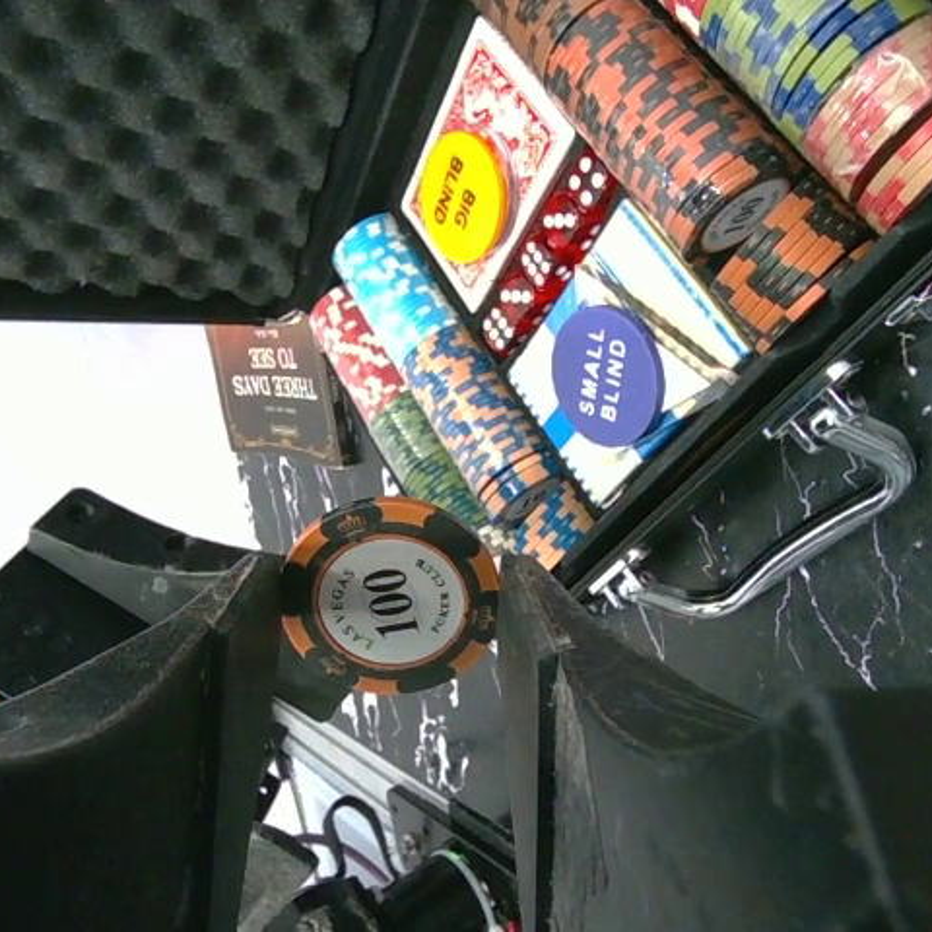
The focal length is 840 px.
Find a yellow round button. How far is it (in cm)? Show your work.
Position in the image: (463, 183)
Edges: (457, 260), (470, 133)
Apparent size = √((470 − 457)² + (260 − 133)²) = 128 px
Actual size ≈ 4.7 cm
Depth = focal length × actual size / apparent size = 840 × 4.7 / 128 = 30.8 cm
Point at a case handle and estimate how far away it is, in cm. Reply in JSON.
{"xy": [833, 422], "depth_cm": 22.4}
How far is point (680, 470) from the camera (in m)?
0.26
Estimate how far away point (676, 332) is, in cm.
26.0
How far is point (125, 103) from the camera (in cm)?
32.9
